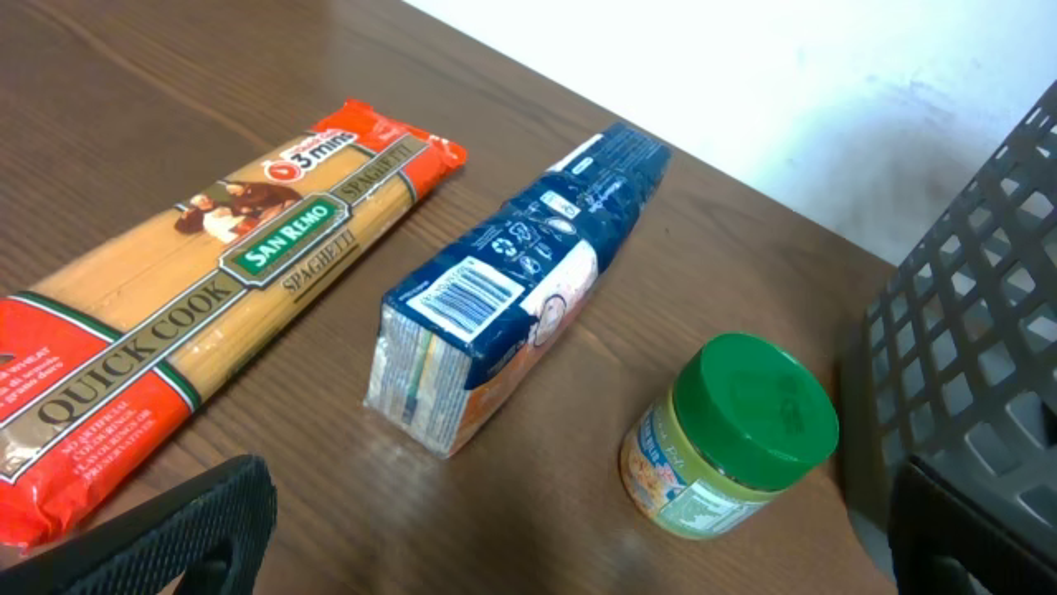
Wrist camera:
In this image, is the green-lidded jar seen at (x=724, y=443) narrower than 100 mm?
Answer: Yes
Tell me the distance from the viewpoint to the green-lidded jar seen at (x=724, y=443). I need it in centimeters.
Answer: About 21.5 cm
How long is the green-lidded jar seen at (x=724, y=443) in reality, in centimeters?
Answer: About 9.9 cm
